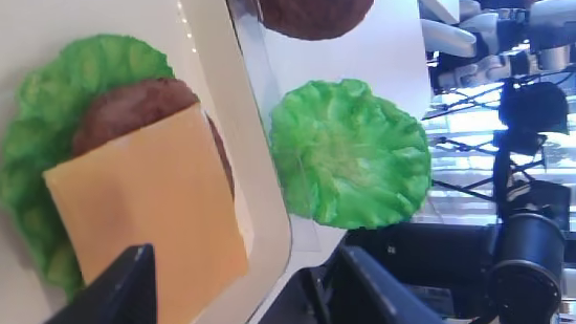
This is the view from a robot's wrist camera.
Q1. How far should I advance the hand so its fingertips are level with the cheese at pixel x=153, y=187?
A1. 8.9 cm

Q2. so is the cheese at pixel x=153, y=187 left of the tool tip or what
Answer yes or no.
A2. yes

